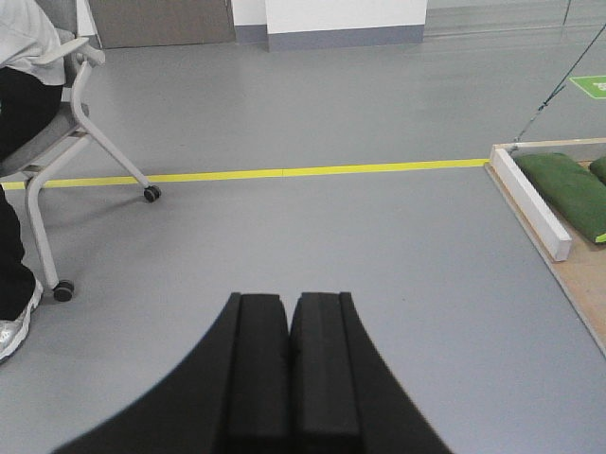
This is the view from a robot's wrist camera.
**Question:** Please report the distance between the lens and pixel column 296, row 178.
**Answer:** roughly 179.4 cm

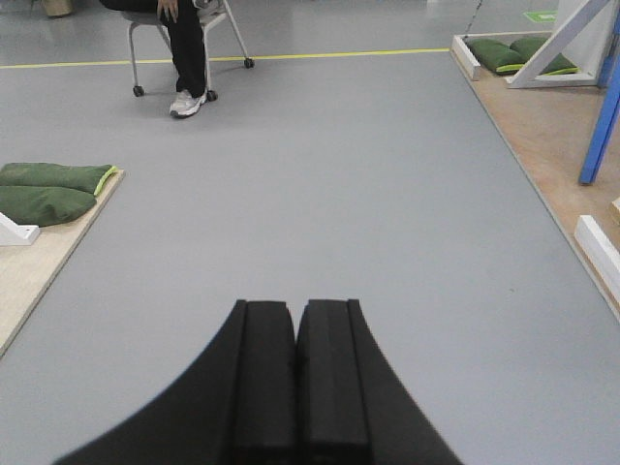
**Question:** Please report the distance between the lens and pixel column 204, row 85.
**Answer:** roughly 246.2 cm

